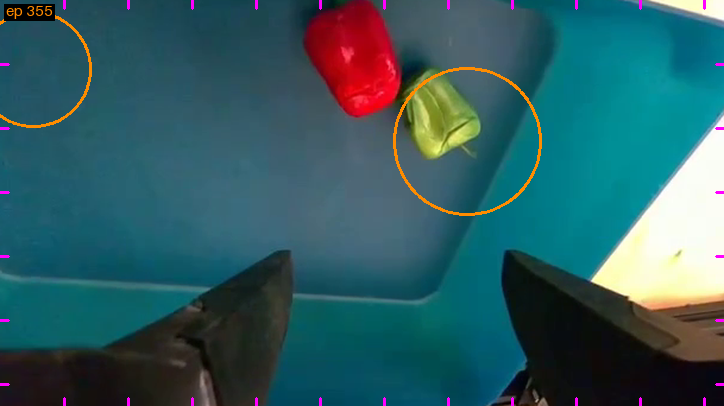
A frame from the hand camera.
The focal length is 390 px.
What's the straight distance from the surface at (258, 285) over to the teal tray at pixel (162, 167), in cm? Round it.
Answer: 12
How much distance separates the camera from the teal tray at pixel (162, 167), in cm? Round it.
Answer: 17
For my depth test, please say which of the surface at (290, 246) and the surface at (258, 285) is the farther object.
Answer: surface at (290, 246)
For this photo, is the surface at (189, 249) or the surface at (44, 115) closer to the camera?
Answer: surface at (44, 115)
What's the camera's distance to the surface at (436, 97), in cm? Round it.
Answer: 15
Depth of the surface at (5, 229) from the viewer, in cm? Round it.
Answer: 18
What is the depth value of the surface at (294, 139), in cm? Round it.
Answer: 17
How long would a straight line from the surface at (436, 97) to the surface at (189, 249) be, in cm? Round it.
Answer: 15
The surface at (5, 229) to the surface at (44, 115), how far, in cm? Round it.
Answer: 7
